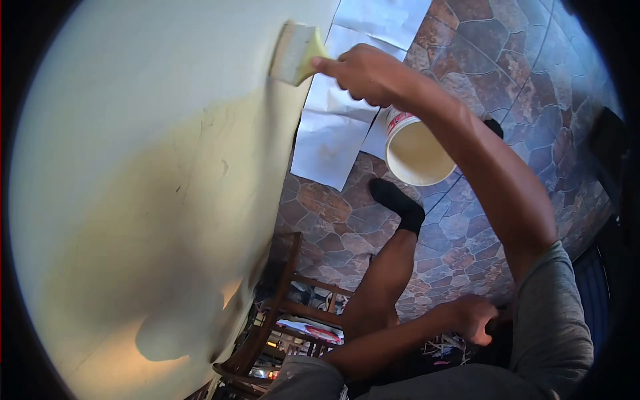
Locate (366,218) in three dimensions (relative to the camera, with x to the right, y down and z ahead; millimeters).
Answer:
(193, 66, 880)

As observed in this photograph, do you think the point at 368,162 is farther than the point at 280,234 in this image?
No

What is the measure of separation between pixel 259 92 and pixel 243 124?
5.7 cm

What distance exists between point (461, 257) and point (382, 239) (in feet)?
1.634

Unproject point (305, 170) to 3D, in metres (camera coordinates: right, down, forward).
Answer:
(-0.063, -0.125, 0.765)

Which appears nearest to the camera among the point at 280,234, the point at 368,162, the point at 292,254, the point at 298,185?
the point at 368,162

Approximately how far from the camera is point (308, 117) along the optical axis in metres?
0.600

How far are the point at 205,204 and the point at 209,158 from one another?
8.2 cm

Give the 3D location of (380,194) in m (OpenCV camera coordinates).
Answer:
(0.208, -0.031, 0.713)

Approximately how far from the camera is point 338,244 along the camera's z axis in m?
1.057

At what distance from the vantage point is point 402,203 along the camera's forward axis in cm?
69.9

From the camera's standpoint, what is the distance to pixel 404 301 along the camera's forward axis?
142.5 cm

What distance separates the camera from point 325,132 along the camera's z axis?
2.058ft

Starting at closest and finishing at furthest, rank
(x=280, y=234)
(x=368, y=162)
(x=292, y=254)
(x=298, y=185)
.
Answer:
1. (x=368, y=162)
2. (x=298, y=185)
3. (x=292, y=254)
4. (x=280, y=234)

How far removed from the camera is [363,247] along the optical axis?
102.9 centimetres

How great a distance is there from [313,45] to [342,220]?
2.522 ft

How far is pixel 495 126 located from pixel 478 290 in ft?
4.171

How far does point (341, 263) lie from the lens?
119.1cm

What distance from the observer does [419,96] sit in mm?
152

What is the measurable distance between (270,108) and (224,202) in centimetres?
20.0

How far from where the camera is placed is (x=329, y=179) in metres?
0.767
